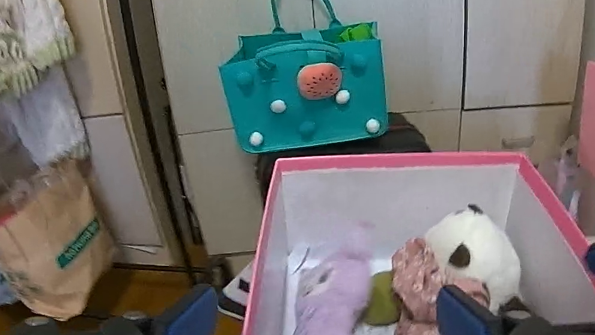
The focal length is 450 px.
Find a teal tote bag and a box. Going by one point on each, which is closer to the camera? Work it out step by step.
Teal tote bag: pixel (306, 88), depth: about 78.4 cm
Box: pixel (402, 194), depth: about 36.3 cm
Compare the depths: 36.3 < 78.4
Closer: box
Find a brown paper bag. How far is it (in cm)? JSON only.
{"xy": [52, 248], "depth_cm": 95.2}
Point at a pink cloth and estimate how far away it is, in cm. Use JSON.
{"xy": [419, 278], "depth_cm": 29.1}
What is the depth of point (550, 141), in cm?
115.3
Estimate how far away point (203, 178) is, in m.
1.120
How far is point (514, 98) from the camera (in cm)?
107.6
